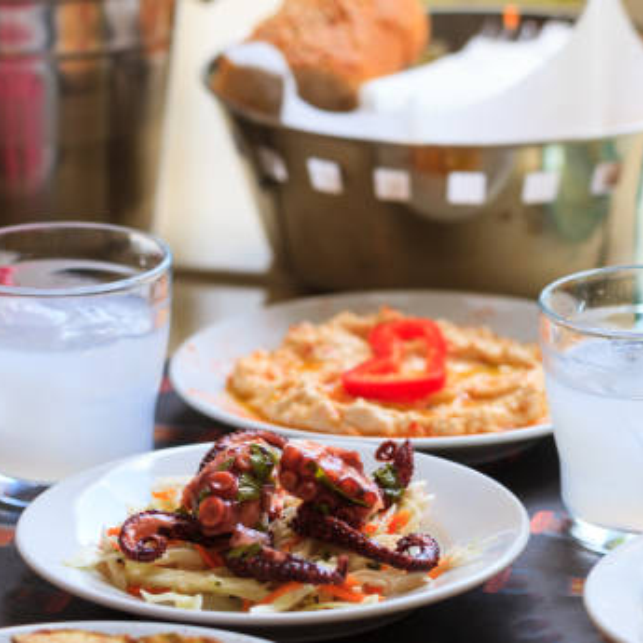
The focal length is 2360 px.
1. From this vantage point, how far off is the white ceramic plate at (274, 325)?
About 106.0 cm
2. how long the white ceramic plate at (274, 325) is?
About 16.3 cm
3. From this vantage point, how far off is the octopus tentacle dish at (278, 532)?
About 81.9 cm
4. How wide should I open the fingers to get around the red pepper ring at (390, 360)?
About 4.5 cm
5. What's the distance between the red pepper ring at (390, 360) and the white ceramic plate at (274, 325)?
About 9.7 cm
